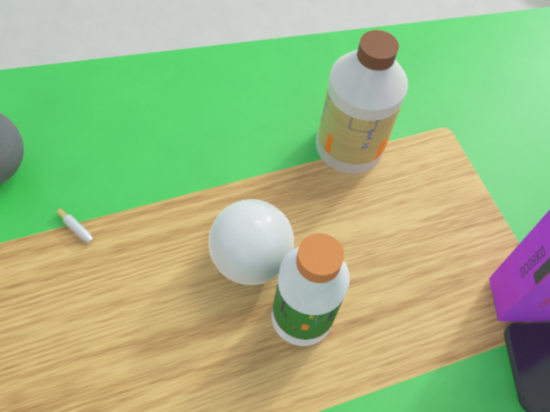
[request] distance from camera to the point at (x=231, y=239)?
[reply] around 0.469 m
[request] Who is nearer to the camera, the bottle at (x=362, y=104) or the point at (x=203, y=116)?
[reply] the bottle at (x=362, y=104)
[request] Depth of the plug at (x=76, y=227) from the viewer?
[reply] around 0.523 m
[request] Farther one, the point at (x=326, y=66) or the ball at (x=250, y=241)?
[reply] the point at (x=326, y=66)
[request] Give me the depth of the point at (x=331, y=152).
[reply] around 0.565 m
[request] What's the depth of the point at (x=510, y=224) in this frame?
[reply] around 0.565 m
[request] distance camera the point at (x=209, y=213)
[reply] around 0.548 m
